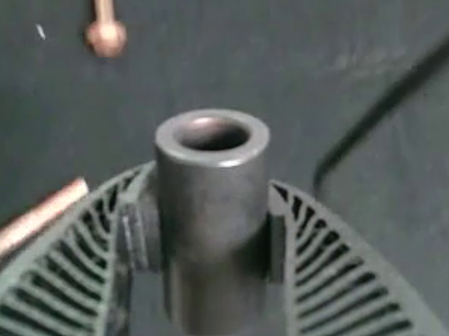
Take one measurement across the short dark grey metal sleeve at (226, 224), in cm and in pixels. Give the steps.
Actual size ≈ 1.9 cm
Opposite edges: (160, 224), (265, 224)
Apparent size = 265 - 160 = 105 px
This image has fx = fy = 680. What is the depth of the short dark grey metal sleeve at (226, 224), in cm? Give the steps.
Depth = focal length · actual size / apparent size = 680 · 1.9 / 105 = 12.3 cm
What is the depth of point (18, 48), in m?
0.36
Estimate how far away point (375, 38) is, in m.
0.36
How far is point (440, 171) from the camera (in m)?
0.33
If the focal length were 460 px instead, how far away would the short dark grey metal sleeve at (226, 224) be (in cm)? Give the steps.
Depth = focal length · actual size / apparent size = 460 · 1.9 / 105 = 8.3 cm
